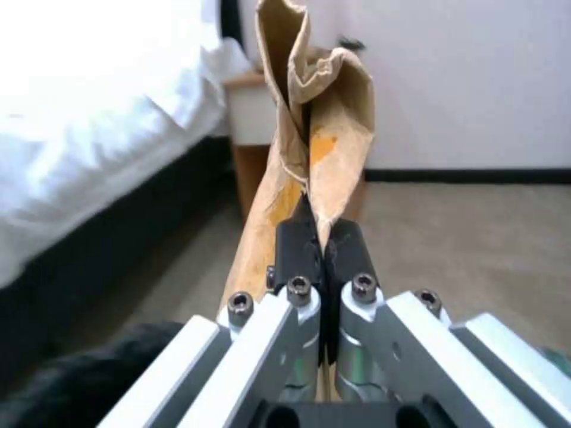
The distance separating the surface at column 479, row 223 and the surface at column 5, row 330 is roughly 48.0 inches.
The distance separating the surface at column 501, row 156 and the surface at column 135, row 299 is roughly 52.9 inches.
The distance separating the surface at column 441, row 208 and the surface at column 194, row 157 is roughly 34.5 inches.
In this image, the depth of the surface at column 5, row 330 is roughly 20.4 inches.
